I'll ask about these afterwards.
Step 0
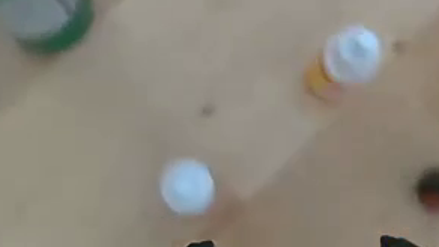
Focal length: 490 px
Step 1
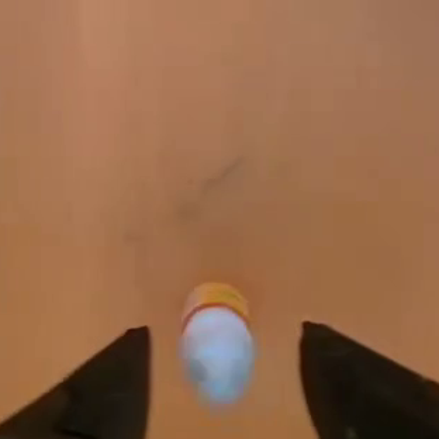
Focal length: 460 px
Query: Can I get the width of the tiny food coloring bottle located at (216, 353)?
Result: 1.6 centimeters.
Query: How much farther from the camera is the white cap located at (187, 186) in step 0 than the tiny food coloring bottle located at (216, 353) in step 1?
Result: 8.5 centimeters.
